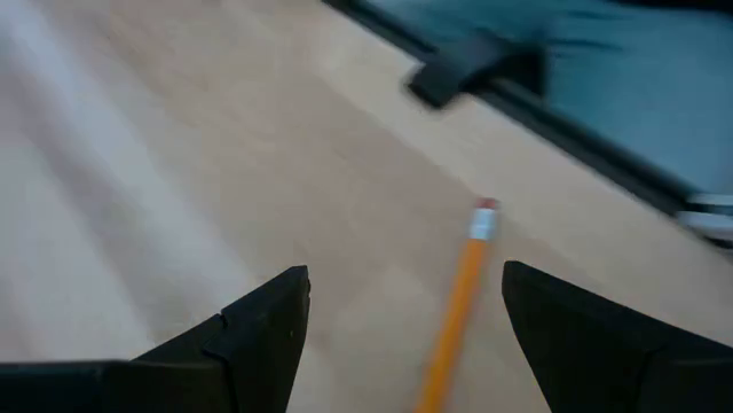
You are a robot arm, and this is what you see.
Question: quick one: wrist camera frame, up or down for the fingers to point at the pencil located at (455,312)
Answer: down

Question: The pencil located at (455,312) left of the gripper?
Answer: no

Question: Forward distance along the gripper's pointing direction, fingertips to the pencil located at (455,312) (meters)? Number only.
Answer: 0.023

